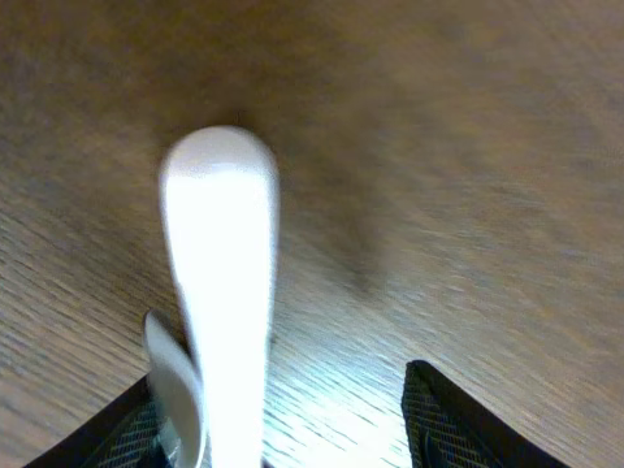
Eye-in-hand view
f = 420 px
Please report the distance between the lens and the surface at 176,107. About 0.09 m
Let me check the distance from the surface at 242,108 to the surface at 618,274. About 0.11 m
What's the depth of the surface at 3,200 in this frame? About 0.09 m
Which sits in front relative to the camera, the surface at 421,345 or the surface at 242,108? The surface at 242,108
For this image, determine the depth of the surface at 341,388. About 0.12 m
